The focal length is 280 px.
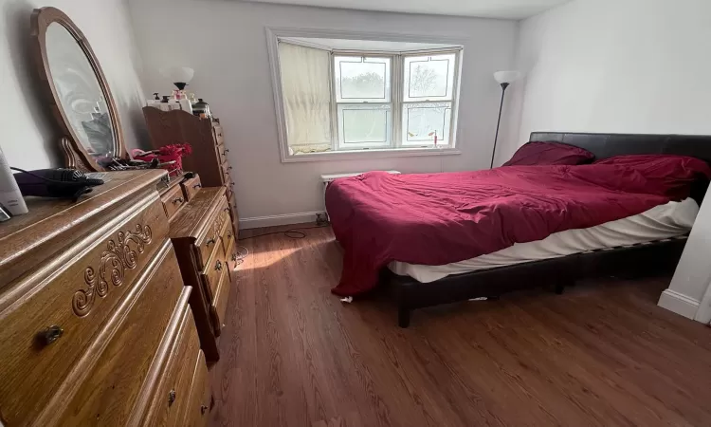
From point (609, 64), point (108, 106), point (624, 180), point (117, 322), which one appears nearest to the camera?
point (117, 322)

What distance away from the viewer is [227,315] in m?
1.86

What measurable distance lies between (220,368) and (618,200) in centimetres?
263

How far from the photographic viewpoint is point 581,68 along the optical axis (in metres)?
2.84

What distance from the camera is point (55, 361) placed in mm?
455

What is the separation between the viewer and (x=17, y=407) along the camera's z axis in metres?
0.38

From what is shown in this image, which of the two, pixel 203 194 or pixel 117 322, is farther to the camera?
pixel 203 194

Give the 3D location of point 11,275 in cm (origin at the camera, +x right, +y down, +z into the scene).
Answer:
(-48, 9, 39)

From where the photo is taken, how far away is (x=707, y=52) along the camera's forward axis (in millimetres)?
1959

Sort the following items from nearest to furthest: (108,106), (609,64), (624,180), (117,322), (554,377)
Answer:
(117,322) < (554,377) < (108,106) < (624,180) < (609,64)

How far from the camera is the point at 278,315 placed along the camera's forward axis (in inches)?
73.1

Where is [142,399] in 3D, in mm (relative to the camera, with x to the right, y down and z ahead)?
(-513, 449, 675)

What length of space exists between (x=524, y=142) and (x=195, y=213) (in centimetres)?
381

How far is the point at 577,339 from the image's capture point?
62.4 inches

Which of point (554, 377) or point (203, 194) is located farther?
point (203, 194)

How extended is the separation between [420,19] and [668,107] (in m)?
2.43

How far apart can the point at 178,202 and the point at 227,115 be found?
66.6 inches

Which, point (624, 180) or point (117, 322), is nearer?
point (117, 322)

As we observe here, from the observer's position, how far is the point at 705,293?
1.62 metres

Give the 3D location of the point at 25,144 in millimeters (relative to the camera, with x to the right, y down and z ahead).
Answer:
(-1376, -286, 1167)

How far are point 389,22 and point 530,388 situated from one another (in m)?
3.50

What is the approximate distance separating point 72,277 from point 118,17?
9.29 ft

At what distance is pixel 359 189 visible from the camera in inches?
91.7
